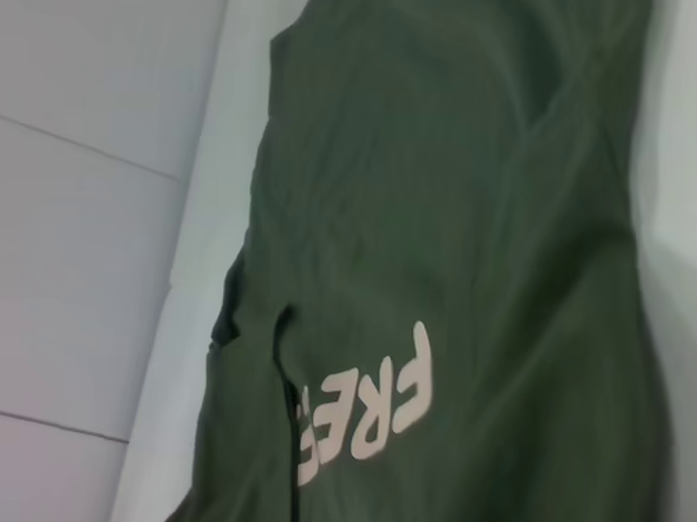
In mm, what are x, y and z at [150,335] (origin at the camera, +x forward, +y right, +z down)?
(1102, -256, 97)

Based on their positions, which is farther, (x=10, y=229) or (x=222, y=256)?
(x=10, y=229)

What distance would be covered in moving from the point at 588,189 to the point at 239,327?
1.235 ft

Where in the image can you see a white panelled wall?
(53,122)

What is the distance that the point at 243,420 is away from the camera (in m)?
0.569

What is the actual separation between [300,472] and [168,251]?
2.423 ft

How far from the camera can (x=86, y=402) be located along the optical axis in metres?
1.032

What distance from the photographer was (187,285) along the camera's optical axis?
99.6 cm

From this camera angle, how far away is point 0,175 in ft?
3.612

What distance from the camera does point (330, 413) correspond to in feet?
1.500

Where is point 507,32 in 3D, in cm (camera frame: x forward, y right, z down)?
(41.2, 7.9, -11.3)

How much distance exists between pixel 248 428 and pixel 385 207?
181mm

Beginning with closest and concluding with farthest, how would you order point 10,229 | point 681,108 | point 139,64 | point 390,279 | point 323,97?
point 681,108 → point 390,279 → point 323,97 → point 10,229 → point 139,64

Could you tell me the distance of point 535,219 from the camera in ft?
1.067

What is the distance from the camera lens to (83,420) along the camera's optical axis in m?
1.022

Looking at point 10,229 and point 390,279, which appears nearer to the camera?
point 390,279

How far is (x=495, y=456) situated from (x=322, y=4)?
1.903 ft

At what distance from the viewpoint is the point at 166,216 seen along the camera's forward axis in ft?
3.901
